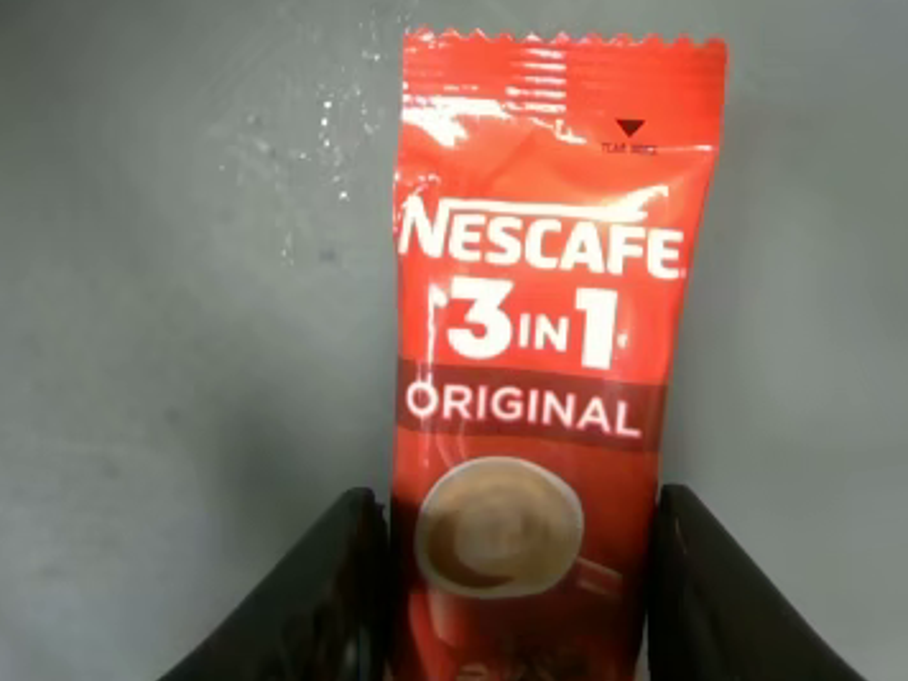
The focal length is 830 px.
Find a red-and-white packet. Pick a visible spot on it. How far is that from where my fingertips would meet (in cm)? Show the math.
Where the fingertips would meet: pixel (513, 532), depth ≈ 9.5 cm
Red-and-white packet: pixel (557, 156), depth ≈ 8.3 cm
Ahead = object depth - fingertip depth = 8.3 - 9.5 = -1.2 cm
Right of the fingertips ≈ 0.4 cm
Down from the fingertips ≈ -4.2 cm
Distance = √(ahead² + right² + down²) = √((-1.2)² + 0.4² + (-4.2)²) = 4.4 cm
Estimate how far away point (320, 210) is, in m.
0.115
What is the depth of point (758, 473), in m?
0.122
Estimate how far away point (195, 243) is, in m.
0.113
